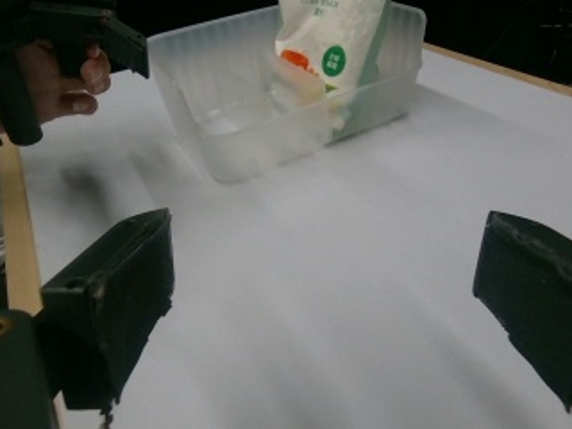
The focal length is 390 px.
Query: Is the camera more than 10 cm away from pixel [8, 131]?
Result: Yes
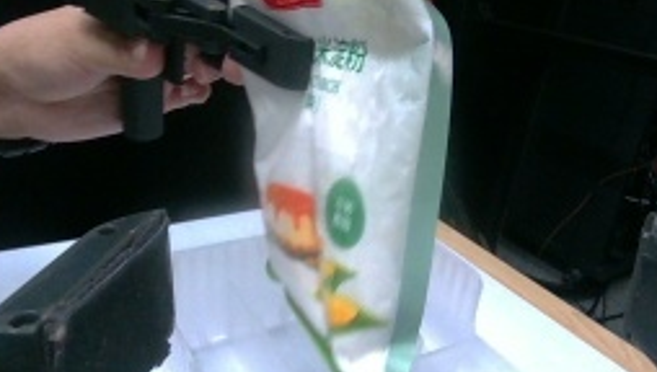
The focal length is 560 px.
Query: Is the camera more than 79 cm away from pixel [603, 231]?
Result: Yes
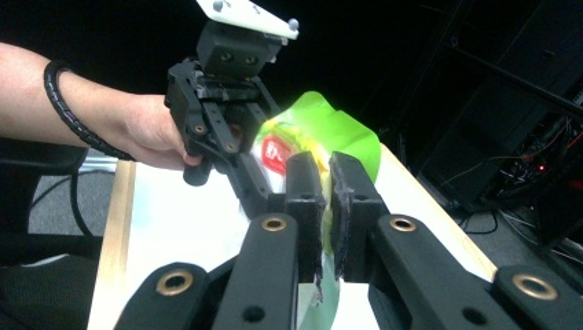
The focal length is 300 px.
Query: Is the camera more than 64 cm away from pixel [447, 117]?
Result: Yes
